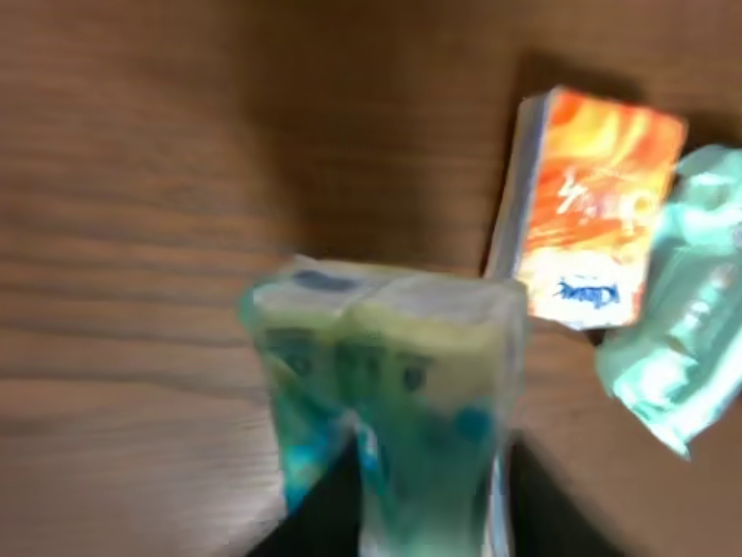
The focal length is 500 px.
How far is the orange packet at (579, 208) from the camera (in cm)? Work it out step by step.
Physical span ≈ 7.3 cm
Edge pixels: (552, 319), (607, 100)
Span in the image = √((607 - 552)² + (319 - 100)²) = 226 px
Distance = focal length · physical span / span in the image = 500 · 7.3 / 226 = 16.2 cm
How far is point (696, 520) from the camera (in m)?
0.238
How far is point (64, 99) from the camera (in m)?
0.151
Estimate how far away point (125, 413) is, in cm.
17.1
